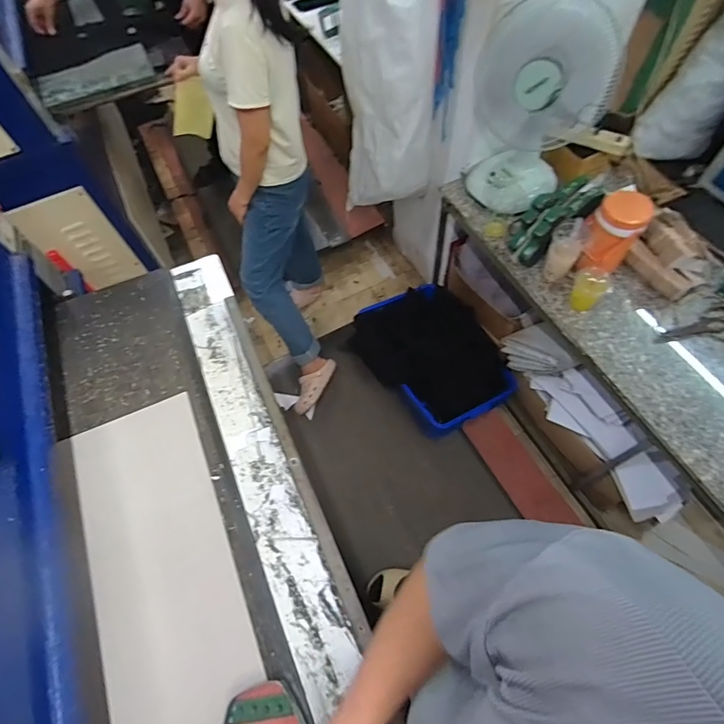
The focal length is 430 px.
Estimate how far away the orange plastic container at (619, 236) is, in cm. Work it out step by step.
Edges: (634, 191), (580, 270)
Physical span ~ 26.5 cm
Span in pixels = sqrt((634 - 580)**2 + (270 - 191)**2) = 96 px
Distance = focal length * physical span / span in pixels = 430 * 26.5 / 96 = 118.7 cm
